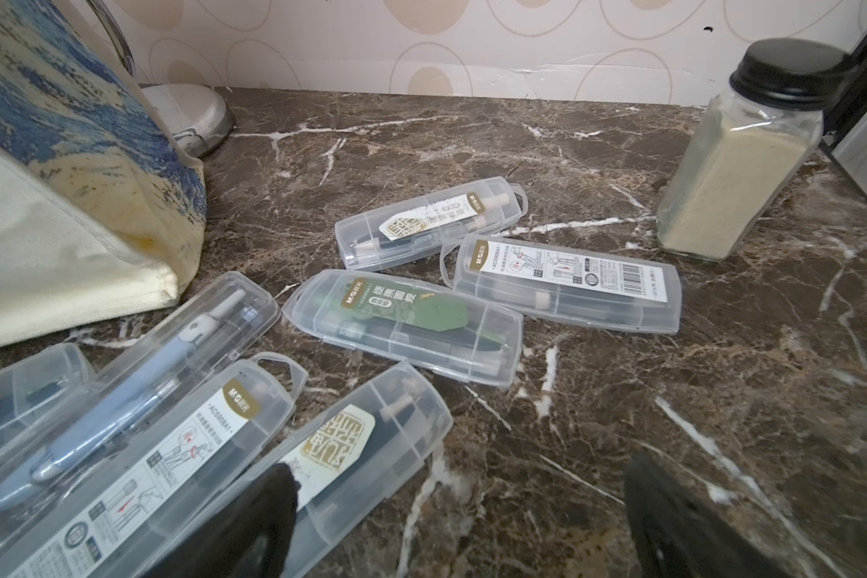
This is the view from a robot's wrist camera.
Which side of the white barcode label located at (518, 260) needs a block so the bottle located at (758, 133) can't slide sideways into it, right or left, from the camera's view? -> Right.
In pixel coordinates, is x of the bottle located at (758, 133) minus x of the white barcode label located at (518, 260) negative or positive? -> Positive.
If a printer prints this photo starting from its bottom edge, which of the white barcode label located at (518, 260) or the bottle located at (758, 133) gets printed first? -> The white barcode label.
